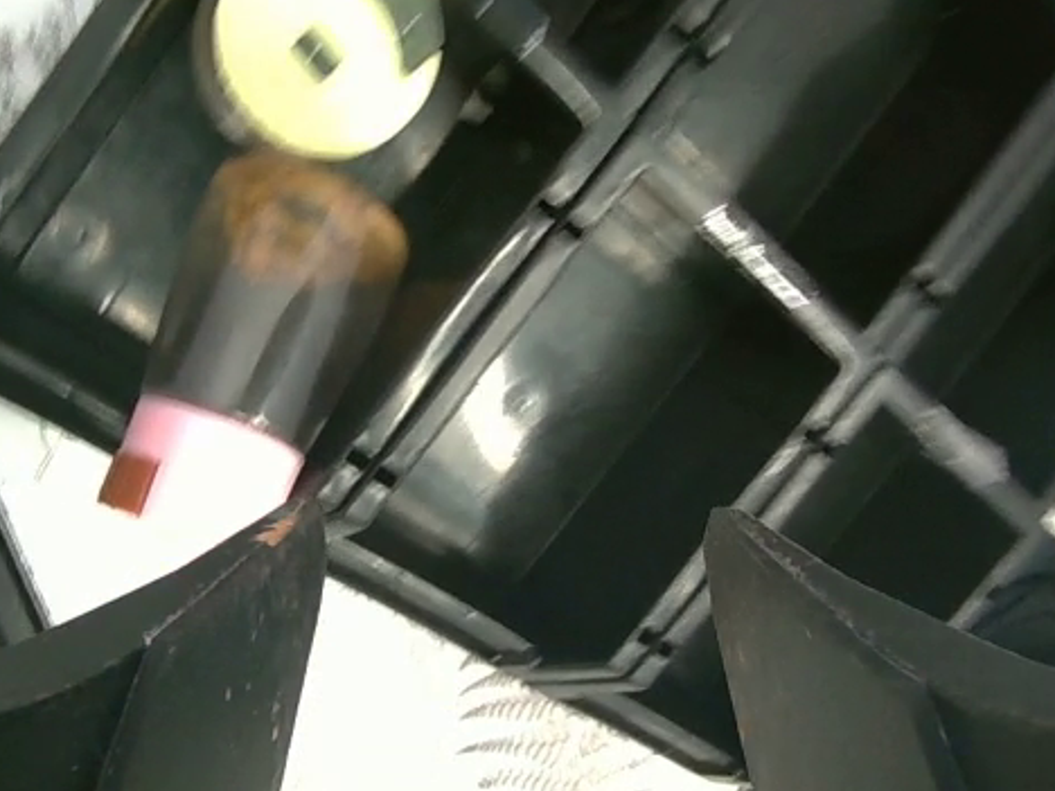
What's the minimum gripper opening that fits around the red-labelled bottle at (296, 255)? (in cm) Format: JSON -> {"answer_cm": 5.3}
Tell me how long the red-labelled bottle at (296, 255) is, end to end. (in cm) Format: JSON -> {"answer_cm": 10.6}
farther from camera: the red-labelled bottle at (296, 255) or the yellow lid? Format: JSON -> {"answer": "red-labelled bottle"}
